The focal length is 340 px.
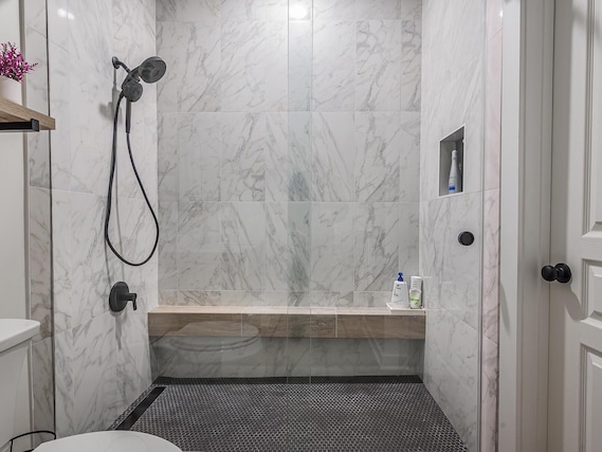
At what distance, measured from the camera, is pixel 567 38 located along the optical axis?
1003mm

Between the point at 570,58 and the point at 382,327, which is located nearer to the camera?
the point at 570,58

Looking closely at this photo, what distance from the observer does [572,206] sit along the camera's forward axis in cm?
99

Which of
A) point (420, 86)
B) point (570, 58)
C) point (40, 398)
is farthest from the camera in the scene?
point (420, 86)

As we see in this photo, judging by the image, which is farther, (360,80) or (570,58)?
(360,80)

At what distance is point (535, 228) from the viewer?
1.08 metres

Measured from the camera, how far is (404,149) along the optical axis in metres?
1.44

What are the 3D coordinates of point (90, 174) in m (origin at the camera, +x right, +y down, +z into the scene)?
(-0.84, -0.21, 1.37)

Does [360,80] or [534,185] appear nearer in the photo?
[534,185]

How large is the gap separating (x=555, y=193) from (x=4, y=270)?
1.77 m

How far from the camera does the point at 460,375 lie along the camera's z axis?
4.55 feet

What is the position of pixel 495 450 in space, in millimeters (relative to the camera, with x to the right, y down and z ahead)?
(709, 816, 1209)

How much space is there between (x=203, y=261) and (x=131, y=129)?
24.6 inches

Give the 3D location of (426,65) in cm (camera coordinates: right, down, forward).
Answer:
(54, -69, 144)

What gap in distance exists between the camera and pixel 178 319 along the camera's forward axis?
1.41 m

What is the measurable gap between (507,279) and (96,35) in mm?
1804

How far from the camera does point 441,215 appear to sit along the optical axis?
1.46m

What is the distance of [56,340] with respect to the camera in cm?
124

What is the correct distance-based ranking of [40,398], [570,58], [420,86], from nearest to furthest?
1. [570,58]
2. [40,398]
3. [420,86]

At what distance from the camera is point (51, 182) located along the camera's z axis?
1201 millimetres

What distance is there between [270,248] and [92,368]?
2.79 ft

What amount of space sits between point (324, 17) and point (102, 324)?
155 centimetres

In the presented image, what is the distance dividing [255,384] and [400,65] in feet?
4.88
